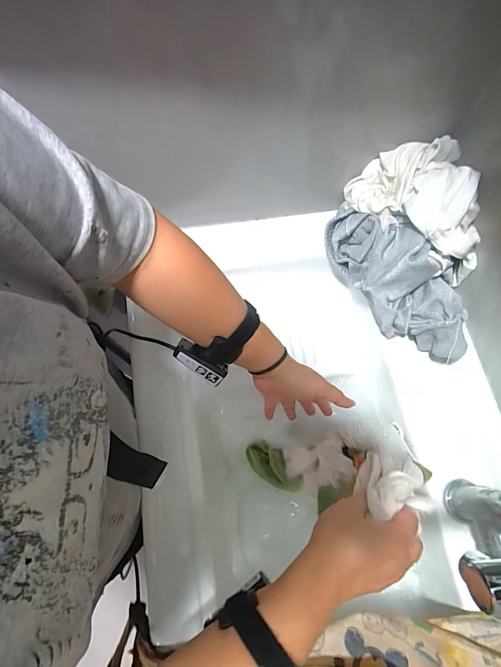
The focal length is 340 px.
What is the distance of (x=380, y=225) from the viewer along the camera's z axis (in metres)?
0.442

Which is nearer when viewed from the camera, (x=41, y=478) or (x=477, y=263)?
(x=41, y=478)

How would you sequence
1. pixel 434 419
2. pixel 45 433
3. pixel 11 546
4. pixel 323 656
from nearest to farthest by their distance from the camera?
1. pixel 11 546
2. pixel 45 433
3. pixel 323 656
4. pixel 434 419

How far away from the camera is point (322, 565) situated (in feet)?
0.945

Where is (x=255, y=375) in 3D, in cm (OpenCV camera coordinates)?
(0.6, 5.3, 42.1)

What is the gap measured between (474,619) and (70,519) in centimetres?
44.6

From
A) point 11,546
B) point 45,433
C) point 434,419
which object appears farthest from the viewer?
point 434,419

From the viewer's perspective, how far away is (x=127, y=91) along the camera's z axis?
1.096 feet

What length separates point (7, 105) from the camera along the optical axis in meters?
0.206

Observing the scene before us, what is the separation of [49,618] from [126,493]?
0.500ft

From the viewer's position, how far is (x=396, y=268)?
0.424 metres

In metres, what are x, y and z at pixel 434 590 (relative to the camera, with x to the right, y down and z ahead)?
(0.239, 0.335, 0.443)

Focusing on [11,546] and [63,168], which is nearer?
[11,546]

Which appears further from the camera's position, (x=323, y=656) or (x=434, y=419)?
(x=434, y=419)

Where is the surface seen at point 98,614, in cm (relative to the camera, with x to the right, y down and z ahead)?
(-25.3, 46.9, 56.6)

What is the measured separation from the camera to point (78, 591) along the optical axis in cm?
20.6

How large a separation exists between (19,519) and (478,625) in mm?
473

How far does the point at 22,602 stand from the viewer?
0.534ft

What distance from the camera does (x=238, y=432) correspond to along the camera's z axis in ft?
1.763

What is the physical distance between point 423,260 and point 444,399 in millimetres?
209

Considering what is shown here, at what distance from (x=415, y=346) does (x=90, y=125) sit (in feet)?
1.660

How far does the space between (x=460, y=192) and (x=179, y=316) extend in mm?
343

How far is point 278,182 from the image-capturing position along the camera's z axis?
1.658 ft
